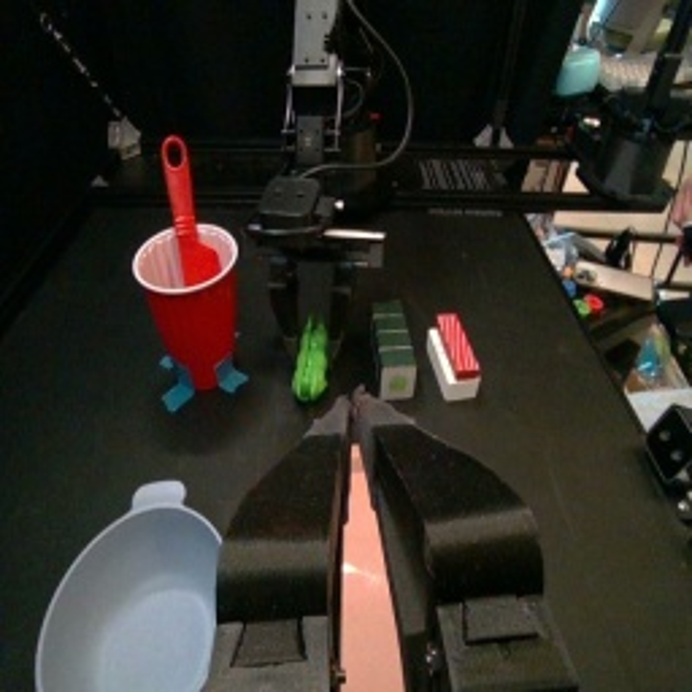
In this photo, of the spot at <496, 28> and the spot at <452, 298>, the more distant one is the spot at <496, 28>.
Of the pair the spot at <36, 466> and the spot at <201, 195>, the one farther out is the spot at <201, 195>.
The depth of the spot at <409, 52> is eight hundred fourteen millimetres.
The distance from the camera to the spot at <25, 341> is four hundred ninety-six millimetres.
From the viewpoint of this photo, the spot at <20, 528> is three hundred fifty-eight millimetres away.
